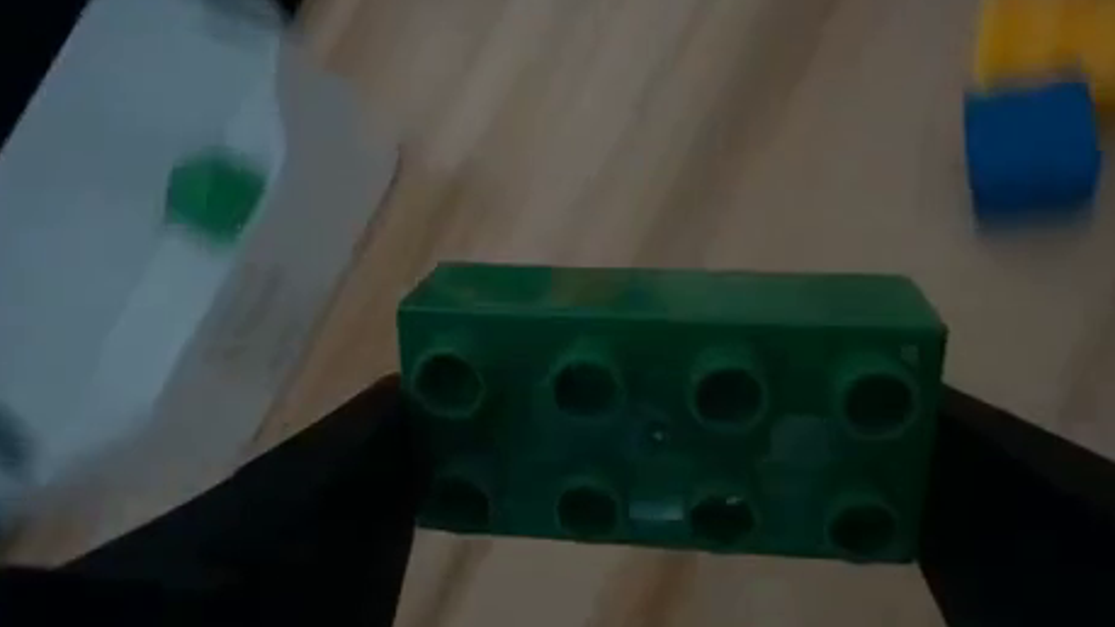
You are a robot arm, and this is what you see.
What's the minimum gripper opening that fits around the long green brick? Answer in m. roughly 0.033 m
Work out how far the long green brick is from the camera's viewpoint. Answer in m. roughly 0.086 m
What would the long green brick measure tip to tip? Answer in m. roughly 0.057 m
